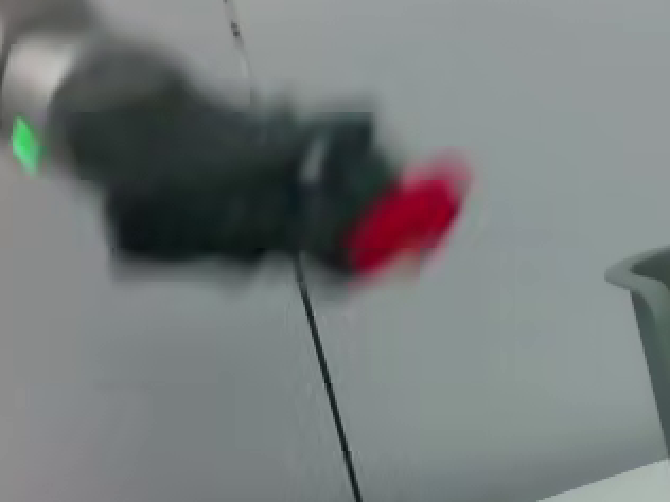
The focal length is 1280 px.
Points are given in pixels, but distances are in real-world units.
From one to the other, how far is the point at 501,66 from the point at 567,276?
0.473ft

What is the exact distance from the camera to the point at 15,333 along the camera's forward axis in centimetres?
78.1

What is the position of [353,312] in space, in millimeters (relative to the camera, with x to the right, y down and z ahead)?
(11, 40, 830)

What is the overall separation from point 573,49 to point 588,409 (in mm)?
240

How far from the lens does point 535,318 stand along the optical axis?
33.43 inches

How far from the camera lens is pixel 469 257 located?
2.750 ft

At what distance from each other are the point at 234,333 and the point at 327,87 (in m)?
0.164

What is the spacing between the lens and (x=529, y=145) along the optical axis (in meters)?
0.835

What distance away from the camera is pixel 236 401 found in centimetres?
81.5

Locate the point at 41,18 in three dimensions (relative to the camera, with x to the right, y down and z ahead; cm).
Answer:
(-11.3, -9.0, 52.2)

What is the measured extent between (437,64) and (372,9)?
0.053m

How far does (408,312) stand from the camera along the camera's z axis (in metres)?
0.836

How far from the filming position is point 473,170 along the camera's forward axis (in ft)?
2.730

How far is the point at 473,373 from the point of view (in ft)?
2.780
